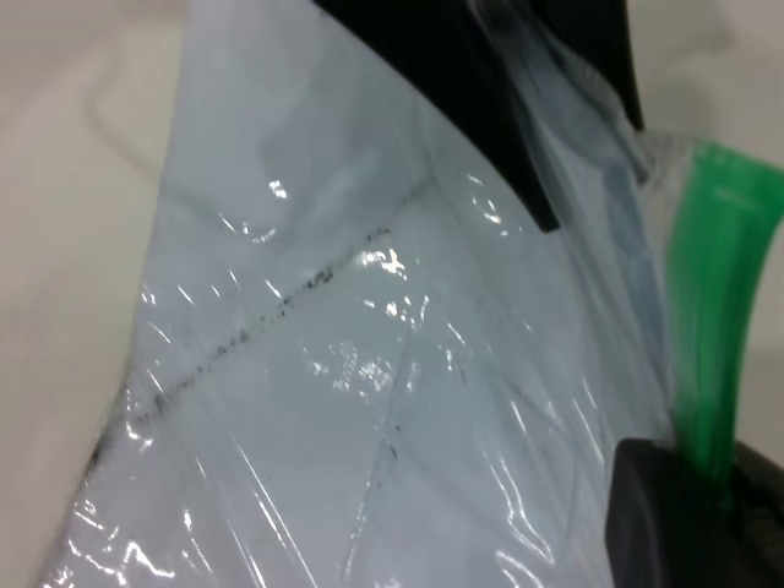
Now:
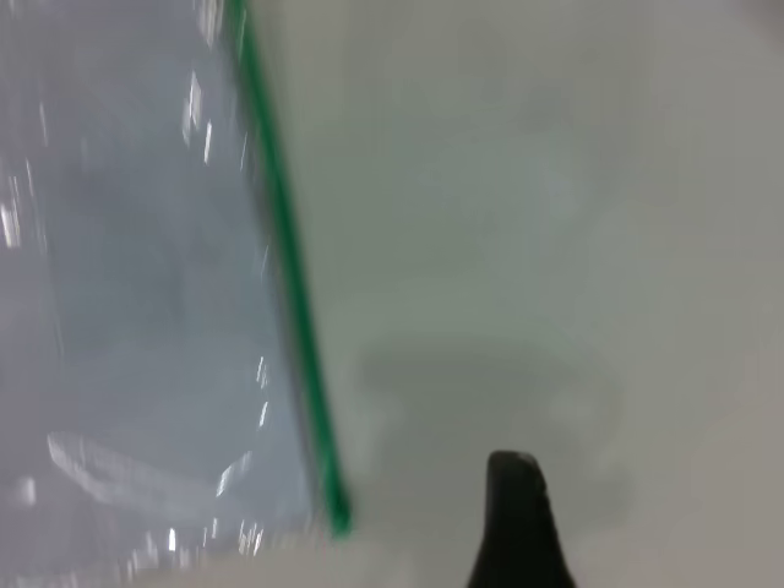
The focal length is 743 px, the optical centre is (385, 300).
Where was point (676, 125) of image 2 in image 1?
out of view
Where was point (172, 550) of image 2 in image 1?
out of view
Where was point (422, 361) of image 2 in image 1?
out of view
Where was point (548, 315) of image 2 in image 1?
out of view
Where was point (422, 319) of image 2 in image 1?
out of view
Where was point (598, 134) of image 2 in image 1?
out of view
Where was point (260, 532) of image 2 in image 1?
out of view
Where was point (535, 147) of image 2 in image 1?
out of view
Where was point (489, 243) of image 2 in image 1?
out of view
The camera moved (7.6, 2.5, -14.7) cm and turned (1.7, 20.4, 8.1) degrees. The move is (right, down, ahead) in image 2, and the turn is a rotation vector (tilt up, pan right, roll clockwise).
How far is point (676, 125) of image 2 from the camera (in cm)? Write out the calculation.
Same point in image 1: out of view, so can't triangulate
Estimated depth ~ 43.3 cm
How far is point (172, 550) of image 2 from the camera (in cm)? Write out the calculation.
Same point in image 1: out of view, so can't triangulate
Estimated depth ~ 38.7 cm
